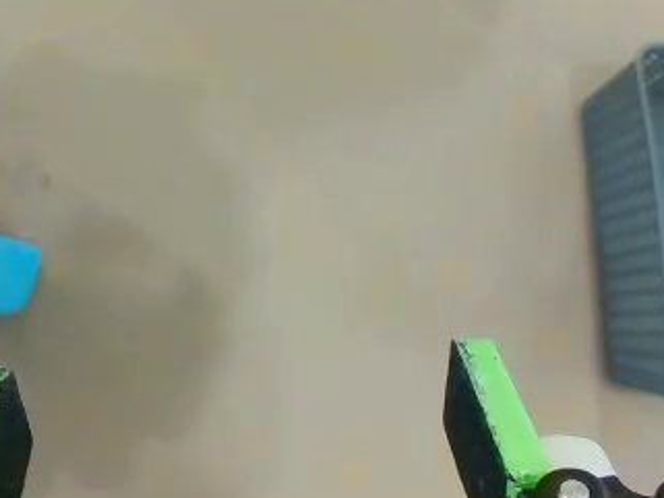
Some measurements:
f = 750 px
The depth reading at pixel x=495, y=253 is 67.3 centimetres.
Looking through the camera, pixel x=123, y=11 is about 64.2 centimetres away.
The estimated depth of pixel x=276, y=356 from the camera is 63.6 centimetres.
